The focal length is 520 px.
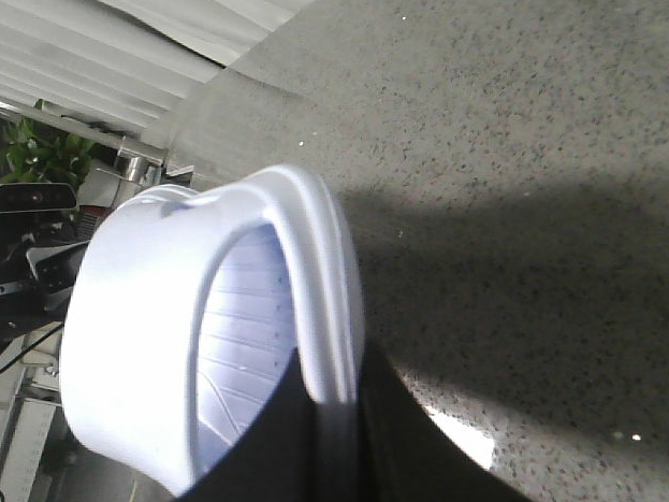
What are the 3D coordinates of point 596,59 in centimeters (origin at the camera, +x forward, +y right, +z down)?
(25.5, 12.7, -9.3)

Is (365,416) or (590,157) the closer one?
(365,416)

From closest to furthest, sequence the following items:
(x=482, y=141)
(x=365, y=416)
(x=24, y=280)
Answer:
(x=365, y=416) → (x=482, y=141) → (x=24, y=280)

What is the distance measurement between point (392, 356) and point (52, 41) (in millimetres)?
1019

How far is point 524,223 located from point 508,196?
0.82 inches

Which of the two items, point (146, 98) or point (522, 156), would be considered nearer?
point (522, 156)

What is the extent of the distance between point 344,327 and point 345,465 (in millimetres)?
23

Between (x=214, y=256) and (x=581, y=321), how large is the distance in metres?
0.168

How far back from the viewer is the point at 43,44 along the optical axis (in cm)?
107.9

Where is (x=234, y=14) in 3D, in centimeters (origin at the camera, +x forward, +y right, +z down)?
(73.9, -14.1, -33.3)

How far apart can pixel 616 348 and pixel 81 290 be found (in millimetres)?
197

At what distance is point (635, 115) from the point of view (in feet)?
0.754

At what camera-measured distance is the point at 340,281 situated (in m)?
0.100

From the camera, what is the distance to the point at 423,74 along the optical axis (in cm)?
38.2

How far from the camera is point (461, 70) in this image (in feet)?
1.133

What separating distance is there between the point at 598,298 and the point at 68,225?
37.2cm

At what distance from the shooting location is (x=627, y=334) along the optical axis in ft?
0.677

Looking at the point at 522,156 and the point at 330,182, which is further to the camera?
the point at 330,182

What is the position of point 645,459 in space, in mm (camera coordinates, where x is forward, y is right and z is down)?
(189, 110, 74)

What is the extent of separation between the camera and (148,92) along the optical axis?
1.213 m

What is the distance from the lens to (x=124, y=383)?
14.1cm

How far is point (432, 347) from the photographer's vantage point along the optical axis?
29.5 centimetres

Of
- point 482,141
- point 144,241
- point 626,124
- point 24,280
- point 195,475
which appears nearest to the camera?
point 195,475
